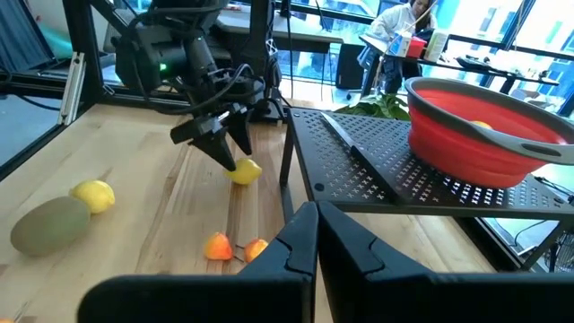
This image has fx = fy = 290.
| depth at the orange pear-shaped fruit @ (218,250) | 347 mm |
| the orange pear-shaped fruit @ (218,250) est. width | 29 mm |
